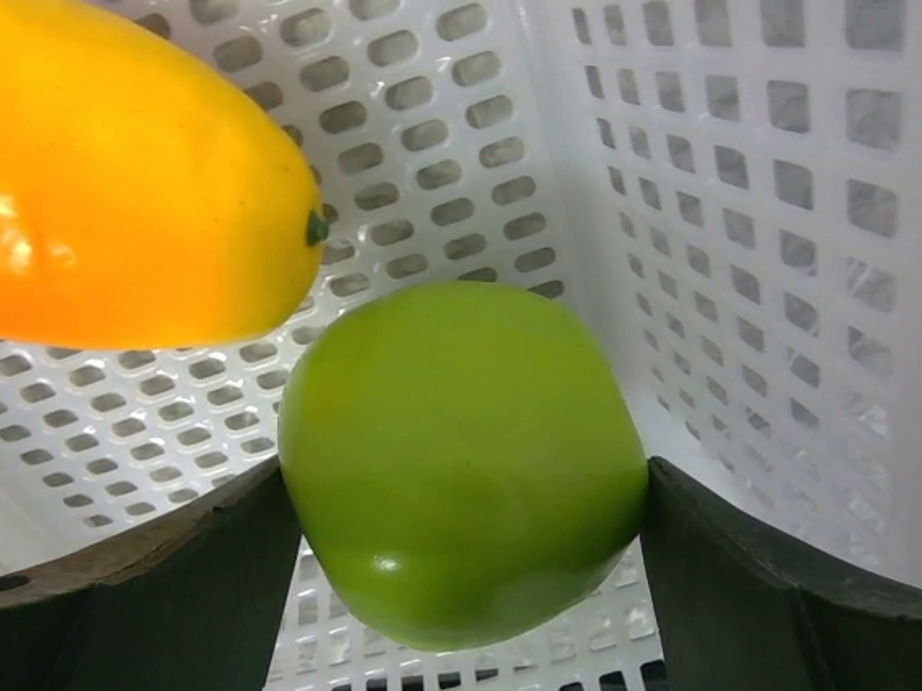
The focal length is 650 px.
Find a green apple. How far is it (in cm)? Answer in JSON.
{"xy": [463, 452], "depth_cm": 11.1}
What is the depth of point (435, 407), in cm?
11.3
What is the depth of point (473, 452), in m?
0.11
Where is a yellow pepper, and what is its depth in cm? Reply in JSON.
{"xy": [138, 209], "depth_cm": 10.4}
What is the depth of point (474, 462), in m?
0.11
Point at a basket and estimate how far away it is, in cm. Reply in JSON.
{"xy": [747, 181], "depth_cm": 9.7}
